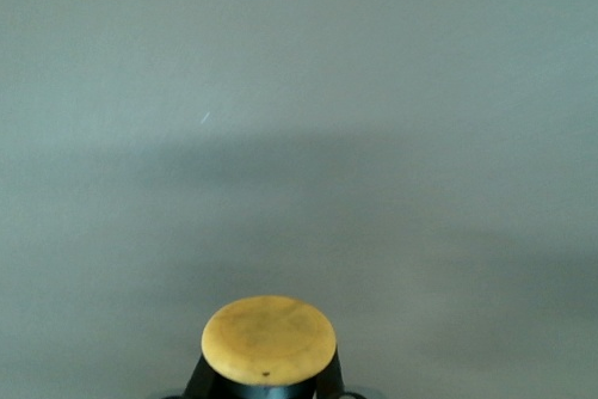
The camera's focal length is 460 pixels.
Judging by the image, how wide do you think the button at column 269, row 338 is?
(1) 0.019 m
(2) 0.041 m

(2) 0.041 m

